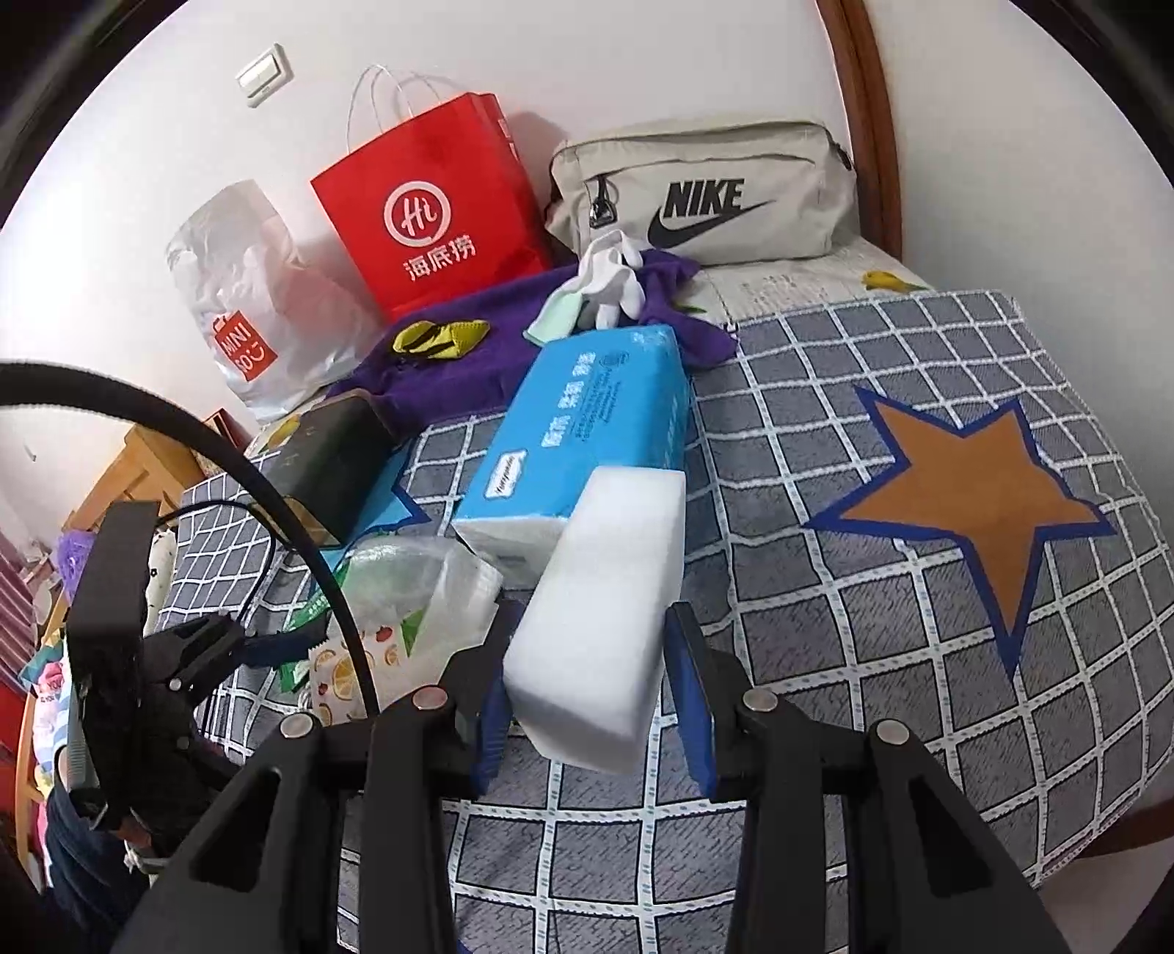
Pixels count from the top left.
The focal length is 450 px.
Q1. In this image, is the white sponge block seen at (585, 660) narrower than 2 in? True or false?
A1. true

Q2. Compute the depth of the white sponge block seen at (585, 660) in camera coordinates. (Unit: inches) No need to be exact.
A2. It's roughly 4 in from the lens.

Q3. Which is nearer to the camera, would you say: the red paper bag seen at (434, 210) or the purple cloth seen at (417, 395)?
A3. The purple cloth is closer.

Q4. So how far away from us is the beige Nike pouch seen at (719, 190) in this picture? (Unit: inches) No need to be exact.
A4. Around 15 in.

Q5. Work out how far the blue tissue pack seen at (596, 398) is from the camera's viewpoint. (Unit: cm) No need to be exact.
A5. Depth: 22 cm.

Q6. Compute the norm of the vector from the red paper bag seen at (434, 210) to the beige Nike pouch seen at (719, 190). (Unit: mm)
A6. Just about 320 mm.

